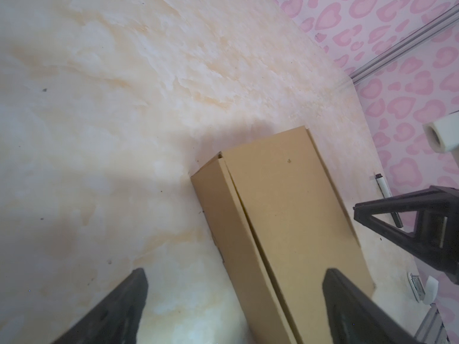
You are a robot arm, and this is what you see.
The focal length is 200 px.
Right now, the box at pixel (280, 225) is 0.08 m from the gripper tips.
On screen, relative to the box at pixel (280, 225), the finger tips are lower.
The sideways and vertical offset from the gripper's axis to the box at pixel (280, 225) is 0.04 m right and 0.03 m down.
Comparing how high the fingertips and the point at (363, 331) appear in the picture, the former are higher.
